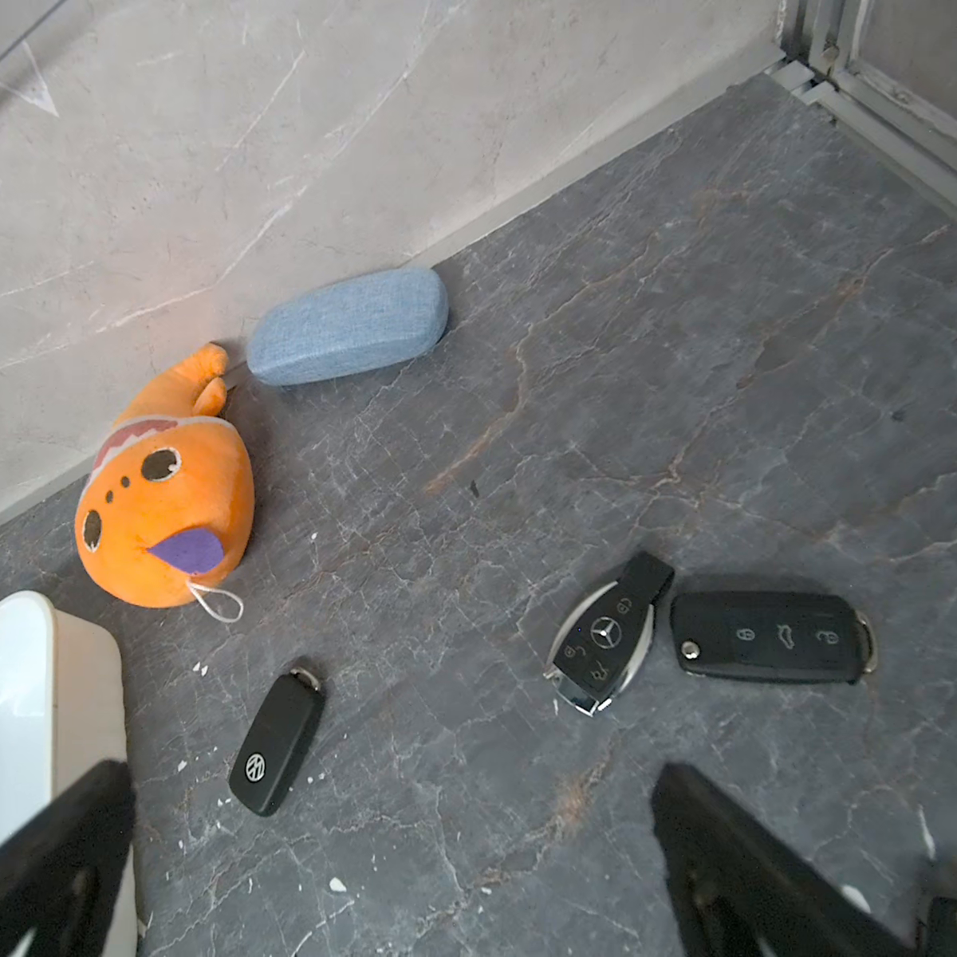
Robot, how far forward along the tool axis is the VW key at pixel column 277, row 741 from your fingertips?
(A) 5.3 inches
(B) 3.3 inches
(A)
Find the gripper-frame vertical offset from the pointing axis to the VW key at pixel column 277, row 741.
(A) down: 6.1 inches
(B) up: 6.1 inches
(A)
